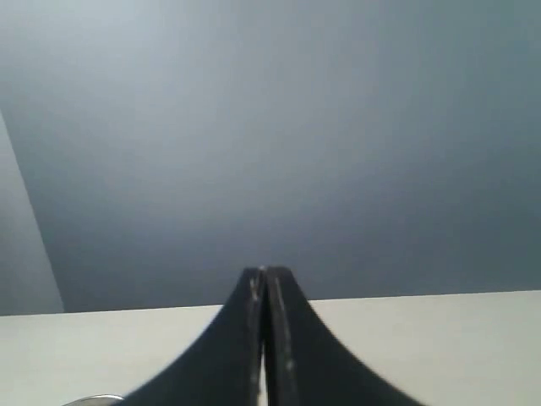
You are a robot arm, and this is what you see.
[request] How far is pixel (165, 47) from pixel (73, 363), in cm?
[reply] ~59.6 cm
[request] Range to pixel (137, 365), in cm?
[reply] ~64.1 cm
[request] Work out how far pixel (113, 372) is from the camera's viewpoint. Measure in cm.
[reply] ~63.4 cm
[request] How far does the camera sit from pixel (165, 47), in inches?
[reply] ~33.1 in
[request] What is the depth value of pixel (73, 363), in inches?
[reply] ~26.8 in
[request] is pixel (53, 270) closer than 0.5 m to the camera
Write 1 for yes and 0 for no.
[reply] 0
